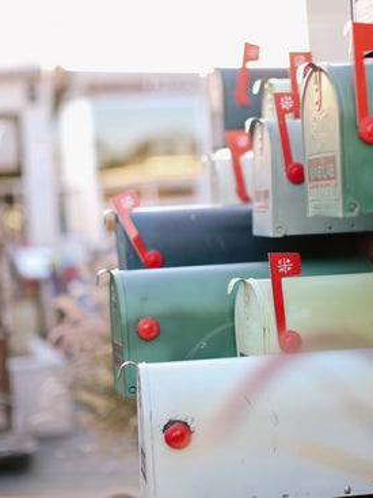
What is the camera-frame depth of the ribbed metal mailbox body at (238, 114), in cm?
312.5
